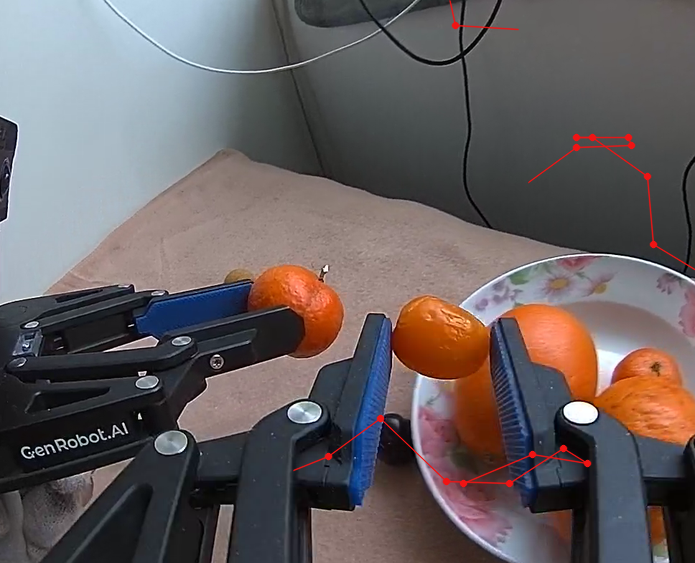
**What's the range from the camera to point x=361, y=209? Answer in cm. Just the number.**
36.2

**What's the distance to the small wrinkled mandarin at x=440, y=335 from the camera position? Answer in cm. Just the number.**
11.9

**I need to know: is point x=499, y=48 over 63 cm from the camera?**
No

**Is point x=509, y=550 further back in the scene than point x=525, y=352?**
Yes

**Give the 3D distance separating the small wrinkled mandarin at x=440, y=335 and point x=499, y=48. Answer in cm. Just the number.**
32.7

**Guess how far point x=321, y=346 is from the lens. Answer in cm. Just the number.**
17.8

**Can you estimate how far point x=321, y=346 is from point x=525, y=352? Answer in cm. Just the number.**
9.6

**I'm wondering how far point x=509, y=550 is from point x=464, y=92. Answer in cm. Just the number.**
38.8

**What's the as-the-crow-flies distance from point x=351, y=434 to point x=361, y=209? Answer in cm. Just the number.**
29.6

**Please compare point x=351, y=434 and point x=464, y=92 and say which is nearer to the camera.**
point x=351, y=434

